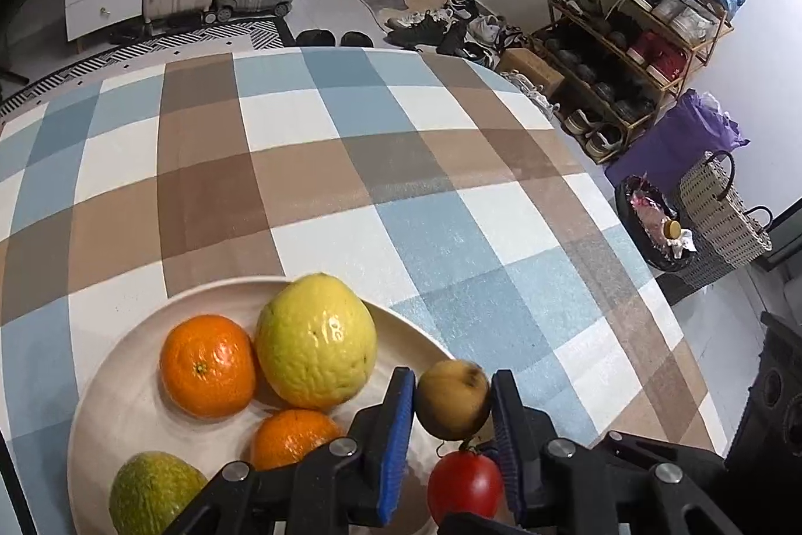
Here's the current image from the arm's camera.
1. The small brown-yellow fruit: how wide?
2.4 cm
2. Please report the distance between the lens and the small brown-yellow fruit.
11.0 cm
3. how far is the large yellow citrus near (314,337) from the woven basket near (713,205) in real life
101.7 cm
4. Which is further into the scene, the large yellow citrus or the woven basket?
the woven basket
